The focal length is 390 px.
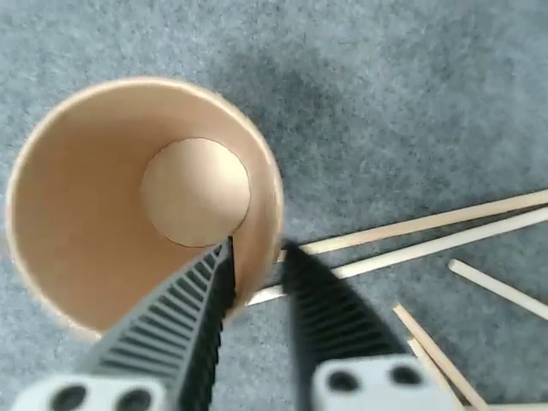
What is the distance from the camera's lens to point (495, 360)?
191 mm

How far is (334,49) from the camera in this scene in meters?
0.180

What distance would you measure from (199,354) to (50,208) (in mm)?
76

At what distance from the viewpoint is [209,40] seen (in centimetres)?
18.2

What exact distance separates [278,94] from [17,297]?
17.2 cm

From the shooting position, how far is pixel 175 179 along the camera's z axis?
187 mm

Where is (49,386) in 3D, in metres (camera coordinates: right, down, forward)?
(-0.041, 0.033, 0.071)

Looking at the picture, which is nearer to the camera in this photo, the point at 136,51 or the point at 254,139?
the point at 254,139

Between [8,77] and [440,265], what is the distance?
0.763 feet

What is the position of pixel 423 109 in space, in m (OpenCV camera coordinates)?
(0.070, -0.046, 0.181)

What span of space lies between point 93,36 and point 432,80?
0.163m

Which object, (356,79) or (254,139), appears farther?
(356,79)

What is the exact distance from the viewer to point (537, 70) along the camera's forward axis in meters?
0.177

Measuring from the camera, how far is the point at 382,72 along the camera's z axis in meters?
0.180

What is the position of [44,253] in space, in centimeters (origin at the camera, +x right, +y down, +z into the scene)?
(-7.3, 1.4, 12.4)

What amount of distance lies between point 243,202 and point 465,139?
0.108m

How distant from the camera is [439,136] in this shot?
0.597ft

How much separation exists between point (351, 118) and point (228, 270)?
10.1 centimetres

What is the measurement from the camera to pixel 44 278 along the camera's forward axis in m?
0.120

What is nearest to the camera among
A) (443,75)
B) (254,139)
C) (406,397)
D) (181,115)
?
(406,397)

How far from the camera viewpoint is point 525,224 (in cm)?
18.2

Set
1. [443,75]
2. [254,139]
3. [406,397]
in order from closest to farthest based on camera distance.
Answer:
[406,397] → [254,139] → [443,75]

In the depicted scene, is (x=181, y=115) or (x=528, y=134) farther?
(x=528, y=134)
